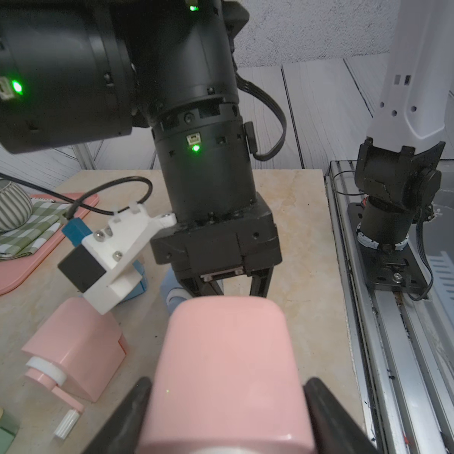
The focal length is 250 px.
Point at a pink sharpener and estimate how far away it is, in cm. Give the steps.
Position in the image: (78, 347)
Endpoints: (35, 333), (103, 390)
Apparent size = √((103 - 35)² + (390 - 333)²) = 89 px
Real size ≈ 8.2 cm
Depth = focal length · real size / apparent size = 250 · 8.2 / 89 = 23.0 cm
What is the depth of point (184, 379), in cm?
7.9
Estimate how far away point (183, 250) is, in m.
0.127
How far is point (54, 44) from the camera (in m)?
0.100
